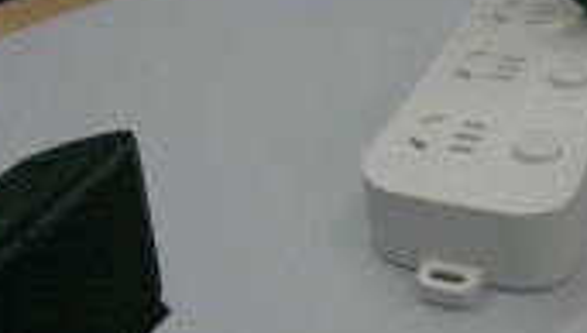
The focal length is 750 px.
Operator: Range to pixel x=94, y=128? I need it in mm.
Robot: Maybe 345 mm.
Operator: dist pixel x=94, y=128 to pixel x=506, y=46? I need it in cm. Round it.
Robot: Approximately 18 cm.
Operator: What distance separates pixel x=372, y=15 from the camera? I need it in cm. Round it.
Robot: Looks like 38 cm.
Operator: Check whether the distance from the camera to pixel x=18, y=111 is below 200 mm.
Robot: No.
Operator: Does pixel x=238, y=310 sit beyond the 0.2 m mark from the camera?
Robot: Yes.
